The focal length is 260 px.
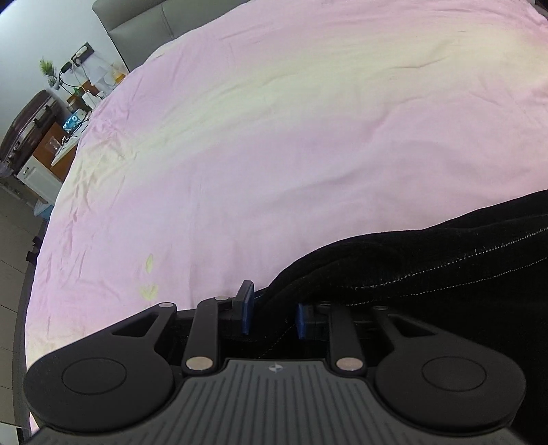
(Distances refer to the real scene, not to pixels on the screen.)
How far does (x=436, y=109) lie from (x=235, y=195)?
0.28 metres

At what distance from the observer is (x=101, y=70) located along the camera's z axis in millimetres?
1009

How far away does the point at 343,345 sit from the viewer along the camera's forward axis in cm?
7.1

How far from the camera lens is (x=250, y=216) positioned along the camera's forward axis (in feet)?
0.86

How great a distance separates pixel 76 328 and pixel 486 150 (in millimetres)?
606

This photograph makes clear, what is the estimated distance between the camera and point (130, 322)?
0.08 meters

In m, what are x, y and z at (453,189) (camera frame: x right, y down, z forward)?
(0.172, -0.043, 0.203)

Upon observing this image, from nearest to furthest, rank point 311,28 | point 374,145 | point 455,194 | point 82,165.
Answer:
point 455,194
point 374,145
point 311,28
point 82,165

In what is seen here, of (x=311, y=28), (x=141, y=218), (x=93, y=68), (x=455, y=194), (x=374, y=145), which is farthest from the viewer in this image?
(x=93, y=68)

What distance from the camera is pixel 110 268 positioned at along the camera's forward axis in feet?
1.00

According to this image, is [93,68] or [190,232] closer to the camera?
[190,232]

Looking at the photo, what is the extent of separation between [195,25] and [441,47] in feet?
3.04

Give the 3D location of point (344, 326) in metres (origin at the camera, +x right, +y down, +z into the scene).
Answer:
(0.023, 0.033, 0.083)

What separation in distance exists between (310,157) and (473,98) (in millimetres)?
260

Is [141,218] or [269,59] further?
[269,59]

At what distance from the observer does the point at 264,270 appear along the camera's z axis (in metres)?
0.23

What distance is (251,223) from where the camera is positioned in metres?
0.26

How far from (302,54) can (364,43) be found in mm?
119

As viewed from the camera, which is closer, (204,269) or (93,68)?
(204,269)

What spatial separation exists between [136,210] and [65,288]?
0.702 feet

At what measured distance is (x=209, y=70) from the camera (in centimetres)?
46.4

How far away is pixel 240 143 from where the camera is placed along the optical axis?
0.32 metres

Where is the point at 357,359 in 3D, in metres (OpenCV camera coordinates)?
(0.022, 0.036, 0.064)
